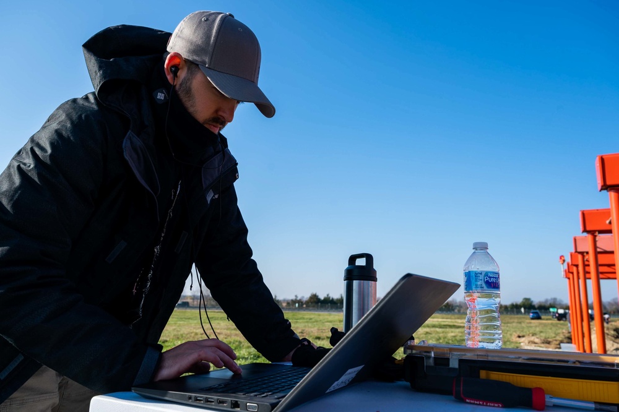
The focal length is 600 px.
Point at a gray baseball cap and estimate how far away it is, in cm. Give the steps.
Pixel: (223, 54)
Edge pixels: (187, 16), (273, 114)
Apparent size = √((273 − 187)² + (114 − 16)²) = 130 px
Actual size ≈ 24.2 cm
Depth = focal length × actual size / apparent size = 600 × 24.2 / 130 = 111.7 cm
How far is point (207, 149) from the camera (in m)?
1.201
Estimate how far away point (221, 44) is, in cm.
110.7
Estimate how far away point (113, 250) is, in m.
0.986
